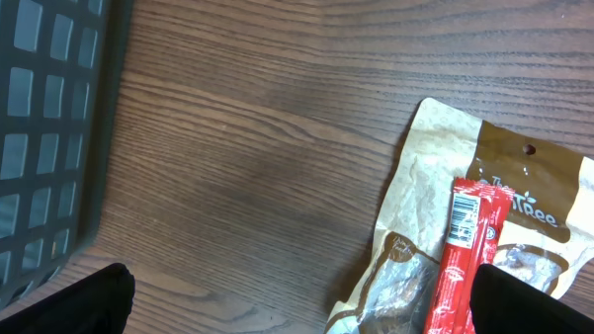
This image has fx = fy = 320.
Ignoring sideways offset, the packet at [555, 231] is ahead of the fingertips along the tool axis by 9.6 cm.
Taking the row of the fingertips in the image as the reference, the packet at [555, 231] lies above it.
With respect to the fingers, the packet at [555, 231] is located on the right.
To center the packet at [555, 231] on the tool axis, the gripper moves 16.8 cm to the right and 5.4 cm down.
